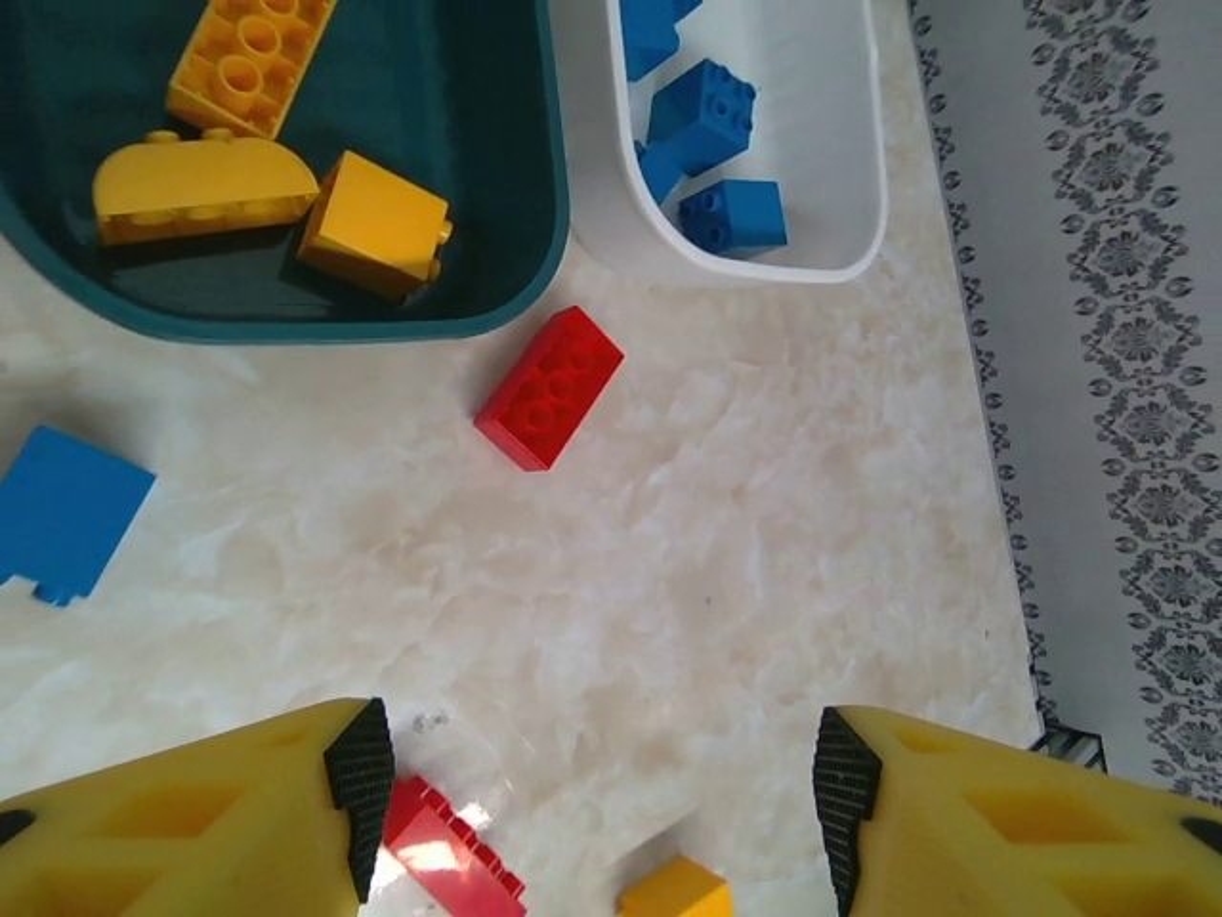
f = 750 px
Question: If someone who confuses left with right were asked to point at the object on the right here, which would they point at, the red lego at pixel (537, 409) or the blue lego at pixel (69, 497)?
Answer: the blue lego

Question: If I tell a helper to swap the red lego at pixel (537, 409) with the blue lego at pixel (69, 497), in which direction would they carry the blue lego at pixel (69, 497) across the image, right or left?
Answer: right

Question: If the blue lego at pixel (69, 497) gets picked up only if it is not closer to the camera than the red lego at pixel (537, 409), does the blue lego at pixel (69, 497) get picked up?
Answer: no

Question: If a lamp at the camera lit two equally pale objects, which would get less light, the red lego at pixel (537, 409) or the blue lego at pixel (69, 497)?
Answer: the red lego

